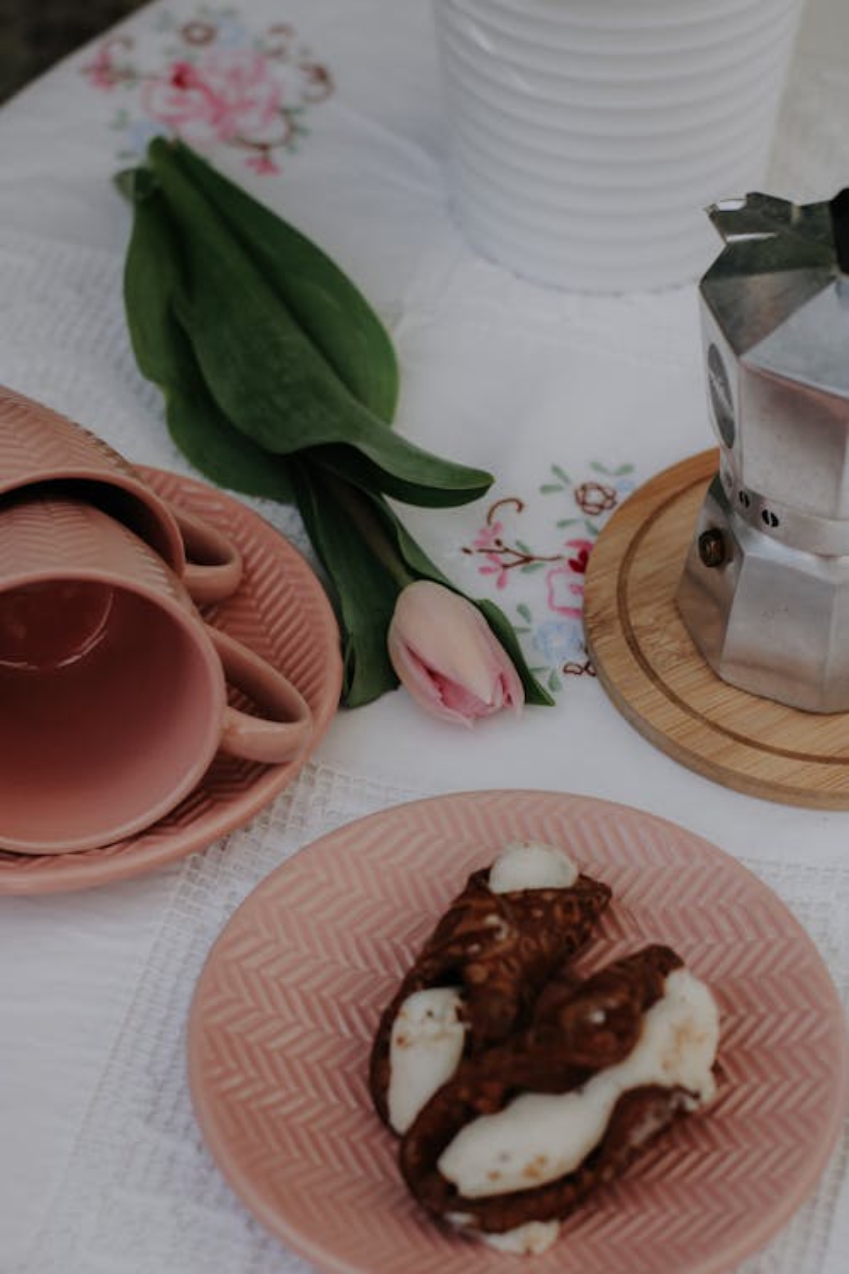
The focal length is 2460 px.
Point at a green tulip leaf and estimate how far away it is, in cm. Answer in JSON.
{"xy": [282, 360], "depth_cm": 80.2}
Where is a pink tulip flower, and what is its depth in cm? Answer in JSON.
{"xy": [450, 656], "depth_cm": 71.7}
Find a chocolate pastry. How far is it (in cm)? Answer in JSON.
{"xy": [564, 1065], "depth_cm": 59.2}
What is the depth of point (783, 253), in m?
0.647
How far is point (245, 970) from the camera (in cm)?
64.5
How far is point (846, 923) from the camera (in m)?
0.683
